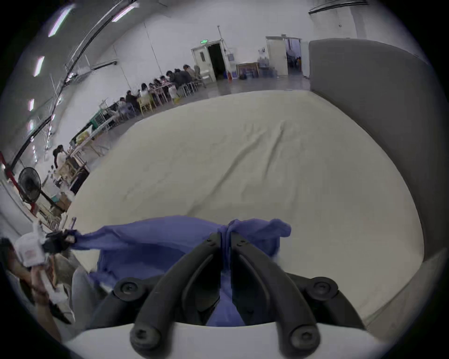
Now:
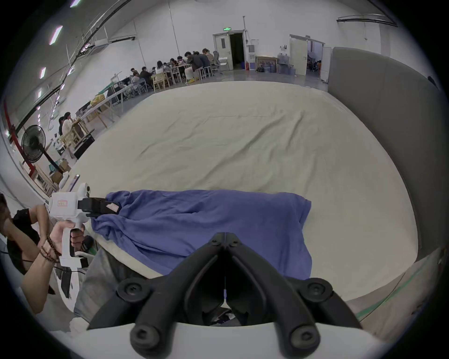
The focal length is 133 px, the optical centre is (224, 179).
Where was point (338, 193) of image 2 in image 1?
[325, 223]
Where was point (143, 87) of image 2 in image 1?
[131, 112]
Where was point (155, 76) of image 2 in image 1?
[140, 99]
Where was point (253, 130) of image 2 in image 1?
[228, 161]
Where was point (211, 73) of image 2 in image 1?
[194, 89]
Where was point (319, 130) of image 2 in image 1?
[302, 144]
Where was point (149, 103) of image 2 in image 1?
[133, 134]
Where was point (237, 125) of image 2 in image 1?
[211, 156]
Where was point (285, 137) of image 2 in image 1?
[263, 163]
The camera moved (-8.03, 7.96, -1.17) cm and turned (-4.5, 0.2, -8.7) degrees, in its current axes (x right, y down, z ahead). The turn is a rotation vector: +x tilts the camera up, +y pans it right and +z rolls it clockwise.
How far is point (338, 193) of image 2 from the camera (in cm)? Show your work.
Same point in image 1: (325, 223)
Lens distortion: too large to triangulate
Depth by eye ≈ 25.7 cm
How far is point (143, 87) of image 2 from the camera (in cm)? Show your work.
Same point in image 1: (131, 112)
Lens distortion: too large to triangulate
Depth by eye ≈ 424.8 cm
